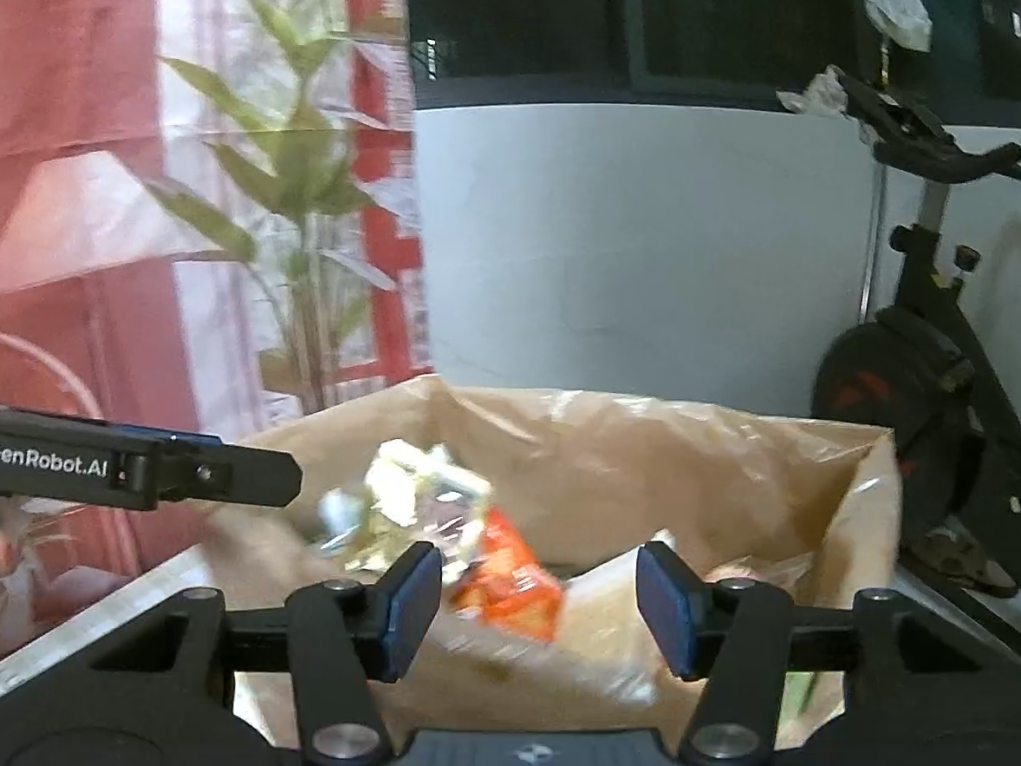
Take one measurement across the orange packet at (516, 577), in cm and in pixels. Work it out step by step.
True size: about 4.6 cm
Endpoints: (476, 558), (563, 599)
Size in the image = sqrt((563 - 476)^2 + (599 - 558)^2) = 96 px
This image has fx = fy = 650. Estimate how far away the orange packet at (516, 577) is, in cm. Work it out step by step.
Distance from the camera = focal length * true size / size in the image = 650 * 4.6 / 96 = 31.1 cm
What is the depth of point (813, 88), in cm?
136.1
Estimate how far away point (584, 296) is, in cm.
129.0
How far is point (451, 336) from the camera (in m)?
1.225
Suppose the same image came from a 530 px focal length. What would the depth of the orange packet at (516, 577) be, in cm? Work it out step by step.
Distance from the camera = focal length * true size / size in the image = 530 * 4.6 / 96 = 25.4 cm
